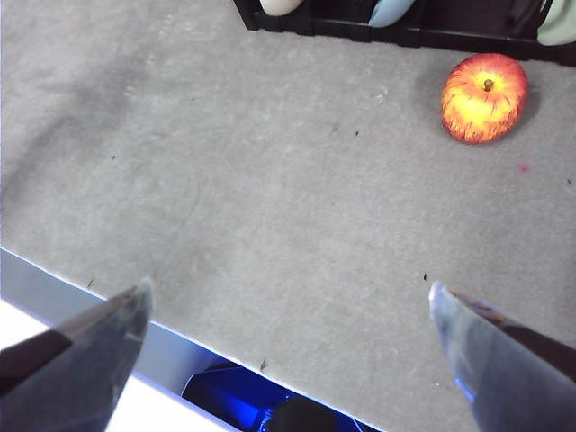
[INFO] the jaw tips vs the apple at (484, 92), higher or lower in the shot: lower
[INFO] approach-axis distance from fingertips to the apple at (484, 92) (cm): 23.5
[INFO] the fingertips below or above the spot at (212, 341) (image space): above
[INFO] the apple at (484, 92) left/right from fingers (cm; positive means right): 15.7
